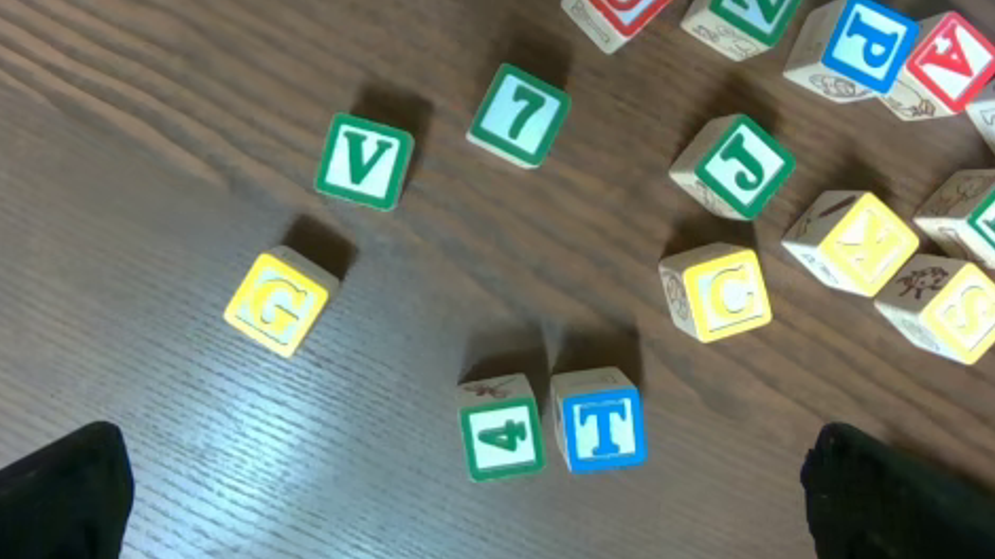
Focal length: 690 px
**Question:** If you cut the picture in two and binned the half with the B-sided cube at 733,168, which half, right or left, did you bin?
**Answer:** right

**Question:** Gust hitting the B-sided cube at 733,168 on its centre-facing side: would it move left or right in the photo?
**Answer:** right

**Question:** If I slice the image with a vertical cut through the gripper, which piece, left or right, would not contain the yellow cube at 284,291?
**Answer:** right

